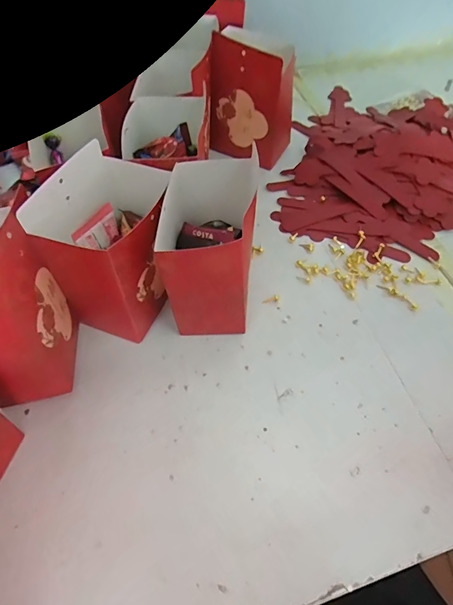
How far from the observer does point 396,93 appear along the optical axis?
634 mm

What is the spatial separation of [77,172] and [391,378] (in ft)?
1.090

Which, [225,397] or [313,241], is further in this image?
[313,241]

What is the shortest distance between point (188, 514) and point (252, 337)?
0.542 ft

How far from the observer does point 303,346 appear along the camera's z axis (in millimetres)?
385

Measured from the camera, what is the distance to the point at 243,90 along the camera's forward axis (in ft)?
1.515

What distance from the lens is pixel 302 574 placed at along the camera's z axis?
0.282 m

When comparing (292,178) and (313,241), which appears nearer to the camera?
(313,241)

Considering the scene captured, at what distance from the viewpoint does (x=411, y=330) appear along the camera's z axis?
1.296 ft

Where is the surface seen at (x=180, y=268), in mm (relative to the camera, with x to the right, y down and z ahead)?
(-35, -26, 300)

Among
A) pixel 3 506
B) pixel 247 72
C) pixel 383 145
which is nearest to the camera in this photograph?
pixel 3 506

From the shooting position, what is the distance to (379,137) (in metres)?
0.510

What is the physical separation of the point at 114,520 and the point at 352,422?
0.210 metres

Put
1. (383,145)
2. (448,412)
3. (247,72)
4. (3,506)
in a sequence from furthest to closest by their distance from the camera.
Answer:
(383,145) → (247,72) → (448,412) → (3,506)

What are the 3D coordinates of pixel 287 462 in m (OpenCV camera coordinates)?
(0.051, 0.132, 0.325)

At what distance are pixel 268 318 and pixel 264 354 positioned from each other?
4.1 centimetres

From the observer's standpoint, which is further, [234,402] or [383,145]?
[383,145]

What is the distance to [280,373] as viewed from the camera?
36.9 cm

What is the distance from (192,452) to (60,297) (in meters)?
0.175

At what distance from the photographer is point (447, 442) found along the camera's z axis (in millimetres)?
334

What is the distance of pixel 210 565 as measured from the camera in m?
0.284

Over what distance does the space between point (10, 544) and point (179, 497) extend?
127mm

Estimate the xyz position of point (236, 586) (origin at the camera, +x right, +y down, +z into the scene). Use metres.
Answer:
(0.007, 0.201, 0.277)
